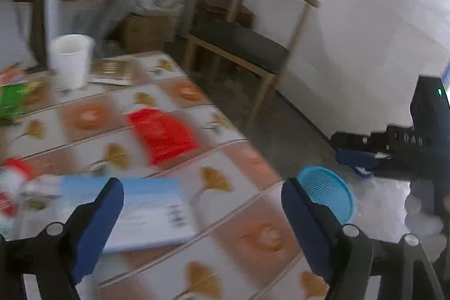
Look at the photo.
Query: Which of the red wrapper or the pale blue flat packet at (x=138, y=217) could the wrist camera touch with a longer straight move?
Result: the red wrapper
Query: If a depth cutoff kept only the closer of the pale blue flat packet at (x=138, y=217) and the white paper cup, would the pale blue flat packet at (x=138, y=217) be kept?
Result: yes
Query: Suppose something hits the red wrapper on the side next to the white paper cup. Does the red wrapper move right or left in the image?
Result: right
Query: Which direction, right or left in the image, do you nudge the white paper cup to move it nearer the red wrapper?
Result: right
